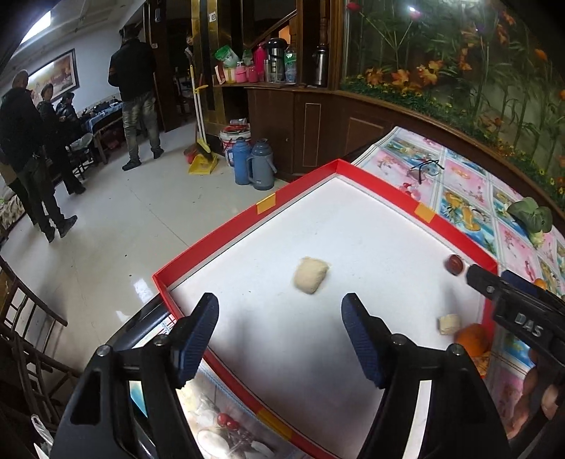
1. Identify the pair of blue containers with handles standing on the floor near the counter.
They look like jugs or thermos flasks.
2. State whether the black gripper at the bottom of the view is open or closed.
Open
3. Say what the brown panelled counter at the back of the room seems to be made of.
Dark polished wood
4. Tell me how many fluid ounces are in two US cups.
Two US cups equal 16 US fluid ounces.
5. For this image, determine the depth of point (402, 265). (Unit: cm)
Roughly 19.2cm
